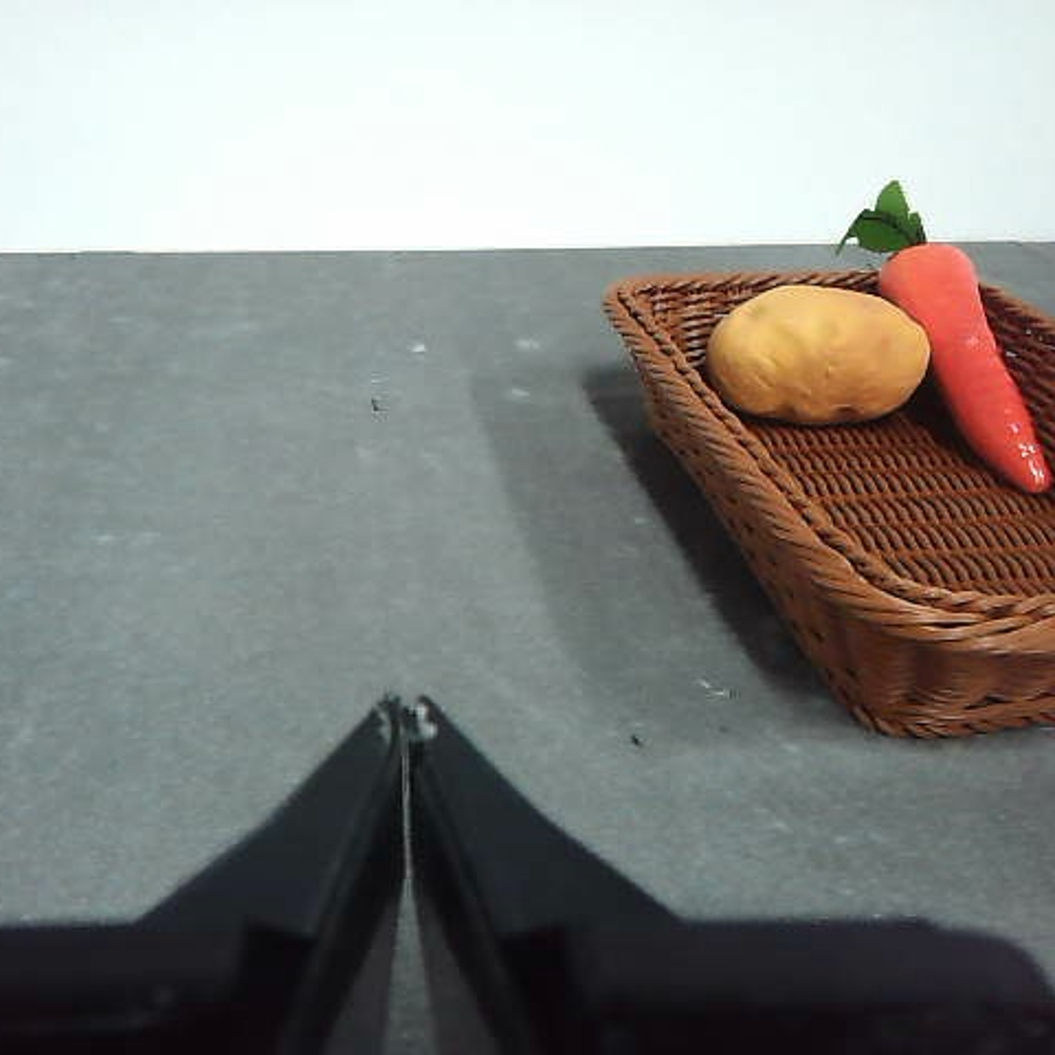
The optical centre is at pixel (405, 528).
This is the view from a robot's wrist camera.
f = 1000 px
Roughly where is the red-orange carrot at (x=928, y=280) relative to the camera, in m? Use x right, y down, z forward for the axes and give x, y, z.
[0.239, -0.114, 0.459]
